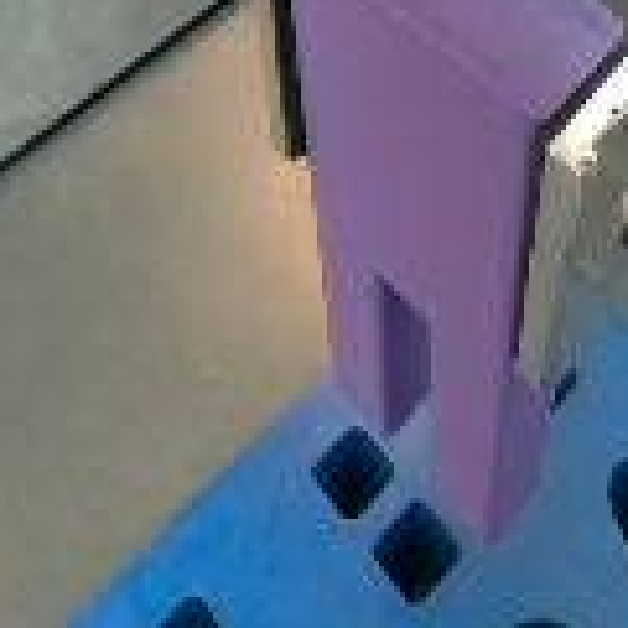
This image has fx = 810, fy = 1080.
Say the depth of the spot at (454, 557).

~10.6 in

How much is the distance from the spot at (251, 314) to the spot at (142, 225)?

~3.0 in

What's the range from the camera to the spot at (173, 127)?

~18.2 in

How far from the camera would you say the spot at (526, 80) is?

~4.1 in

